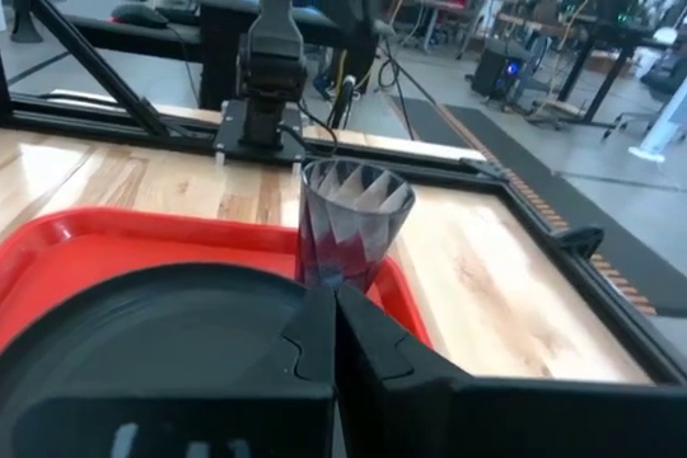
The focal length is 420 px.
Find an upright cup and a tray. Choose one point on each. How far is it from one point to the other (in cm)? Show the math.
Upright cup: pixel (353, 222), depth ≈ 31.0 cm
Tray: pixel (68, 235), depth ≈ 39.0 cm
Offset across the image ≈ 25.7 cm
Depth offset = 39.0 - 31.0 = 8.0 cm
Straight-line distance = √(offset across the image² + depth offset²) = √(25.7² + 8.0²) = 26.9 cm
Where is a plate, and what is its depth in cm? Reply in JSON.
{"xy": [131, 356], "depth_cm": 28.6}
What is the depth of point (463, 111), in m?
3.837
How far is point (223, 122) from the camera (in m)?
0.621
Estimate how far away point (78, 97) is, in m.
0.639
